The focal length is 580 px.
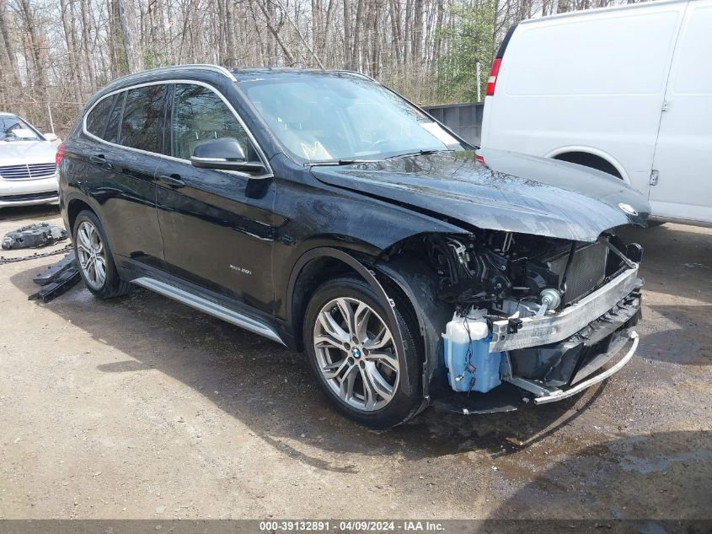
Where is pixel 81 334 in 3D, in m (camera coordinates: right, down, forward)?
(-2.26, 0.56, 4.81)

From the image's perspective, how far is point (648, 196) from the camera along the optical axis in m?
5.65

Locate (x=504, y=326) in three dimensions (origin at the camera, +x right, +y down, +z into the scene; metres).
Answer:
(0.68, 0.27, 2.66)

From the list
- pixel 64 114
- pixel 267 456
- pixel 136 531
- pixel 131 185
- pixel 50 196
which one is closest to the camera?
pixel 136 531

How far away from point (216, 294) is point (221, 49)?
21.6 m

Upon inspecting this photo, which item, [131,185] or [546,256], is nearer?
[546,256]

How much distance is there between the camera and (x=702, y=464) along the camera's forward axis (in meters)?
2.88

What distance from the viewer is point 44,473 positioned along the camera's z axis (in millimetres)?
3018

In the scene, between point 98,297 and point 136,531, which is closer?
point 136,531

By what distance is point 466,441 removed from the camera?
3.13m

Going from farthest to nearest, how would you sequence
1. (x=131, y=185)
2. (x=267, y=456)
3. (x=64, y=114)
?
(x=64, y=114), (x=131, y=185), (x=267, y=456)

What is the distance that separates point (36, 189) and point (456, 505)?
30.4ft

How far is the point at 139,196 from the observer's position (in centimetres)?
443

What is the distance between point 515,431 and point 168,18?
107 ft

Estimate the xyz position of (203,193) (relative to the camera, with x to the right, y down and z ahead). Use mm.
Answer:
(-993, -477, 3805)

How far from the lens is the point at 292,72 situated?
13.7 feet

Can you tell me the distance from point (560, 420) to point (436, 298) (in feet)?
3.72

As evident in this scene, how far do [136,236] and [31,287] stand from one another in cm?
227

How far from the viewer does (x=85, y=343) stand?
15.1 ft

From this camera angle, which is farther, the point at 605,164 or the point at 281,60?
the point at 281,60

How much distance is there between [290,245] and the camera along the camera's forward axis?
3305mm

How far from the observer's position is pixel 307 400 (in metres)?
3.61

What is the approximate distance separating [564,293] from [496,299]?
406mm
